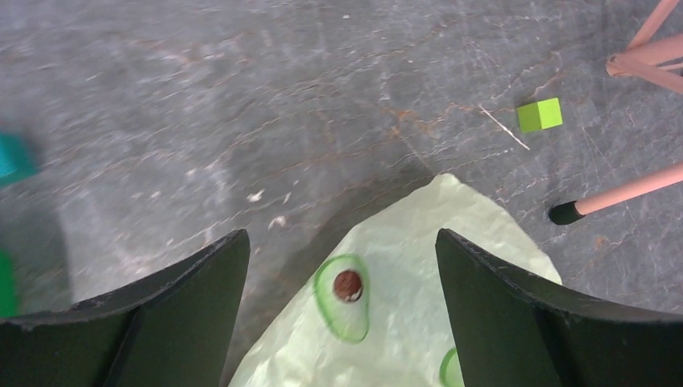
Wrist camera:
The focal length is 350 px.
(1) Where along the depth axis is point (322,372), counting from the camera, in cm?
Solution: 22.3 centimetres
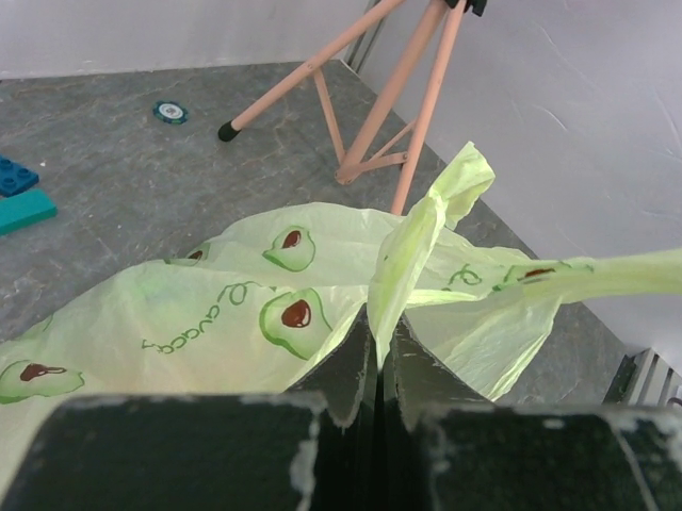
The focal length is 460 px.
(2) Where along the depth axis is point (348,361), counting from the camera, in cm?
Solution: 9.6 centimetres
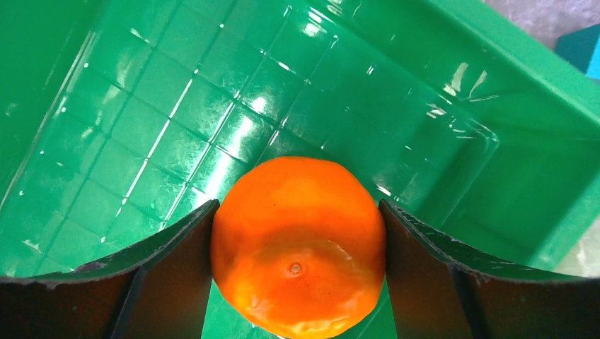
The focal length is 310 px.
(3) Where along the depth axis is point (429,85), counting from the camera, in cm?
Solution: 16.0 centimetres
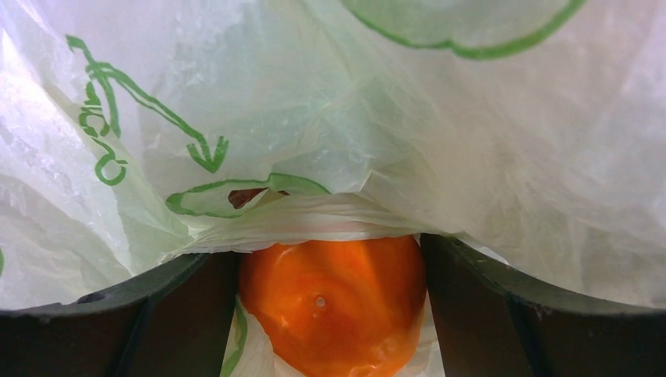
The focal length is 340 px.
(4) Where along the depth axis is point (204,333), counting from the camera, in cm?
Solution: 10.1 centimetres
